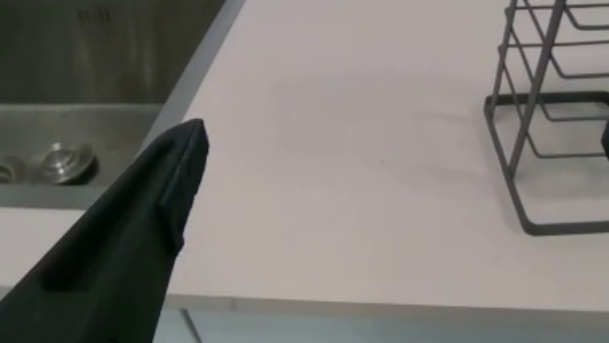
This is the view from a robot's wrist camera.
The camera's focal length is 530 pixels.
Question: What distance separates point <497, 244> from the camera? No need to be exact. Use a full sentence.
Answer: The range from the camera to point <497, 244> is 35 centimeters.

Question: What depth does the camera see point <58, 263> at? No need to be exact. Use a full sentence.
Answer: Point <58, 263> sits 9 centimeters from the camera.

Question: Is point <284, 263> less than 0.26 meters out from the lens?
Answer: no

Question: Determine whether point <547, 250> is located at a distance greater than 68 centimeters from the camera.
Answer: no

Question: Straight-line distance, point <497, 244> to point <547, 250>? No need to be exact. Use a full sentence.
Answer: The vector from point <497, 244> to point <547, 250> has a length of 3 centimeters.

